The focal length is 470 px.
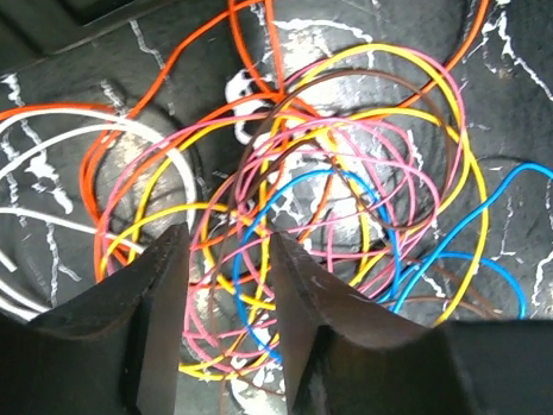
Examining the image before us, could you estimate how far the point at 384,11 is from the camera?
0.169 metres

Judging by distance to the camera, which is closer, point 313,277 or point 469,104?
point 313,277

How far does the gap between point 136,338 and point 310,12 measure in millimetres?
139

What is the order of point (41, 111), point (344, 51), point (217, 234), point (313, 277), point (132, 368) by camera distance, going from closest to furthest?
point (132, 368)
point (313, 277)
point (41, 111)
point (344, 51)
point (217, 234)

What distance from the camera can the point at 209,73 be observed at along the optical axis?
172mm

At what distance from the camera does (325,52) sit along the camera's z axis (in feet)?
0.566

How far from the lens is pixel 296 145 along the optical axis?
0.592ft

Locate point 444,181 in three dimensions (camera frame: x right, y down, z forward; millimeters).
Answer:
(68, -11, 193)

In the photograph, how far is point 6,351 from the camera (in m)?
0.034

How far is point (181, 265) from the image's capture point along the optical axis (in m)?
0.125

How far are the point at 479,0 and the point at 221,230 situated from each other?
13.1 centimetres

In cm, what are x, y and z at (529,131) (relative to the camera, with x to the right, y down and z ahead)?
(10.0, -3.0, 18.9)

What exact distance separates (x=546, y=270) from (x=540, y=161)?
5.0 cm

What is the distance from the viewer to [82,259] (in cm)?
19.5

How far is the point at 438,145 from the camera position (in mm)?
188

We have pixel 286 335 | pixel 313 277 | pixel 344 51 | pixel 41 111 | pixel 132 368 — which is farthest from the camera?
pixel 344 51

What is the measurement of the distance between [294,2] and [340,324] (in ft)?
0.420

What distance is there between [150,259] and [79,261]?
10.2 centimetres

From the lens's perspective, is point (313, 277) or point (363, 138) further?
point (363, 138)

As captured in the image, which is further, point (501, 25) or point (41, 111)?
point (501, 25)

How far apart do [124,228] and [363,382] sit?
0.152m

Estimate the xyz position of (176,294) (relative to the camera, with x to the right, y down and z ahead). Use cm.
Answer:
(-2.5, 2.2, 11.7)

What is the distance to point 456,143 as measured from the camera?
0.616 feet
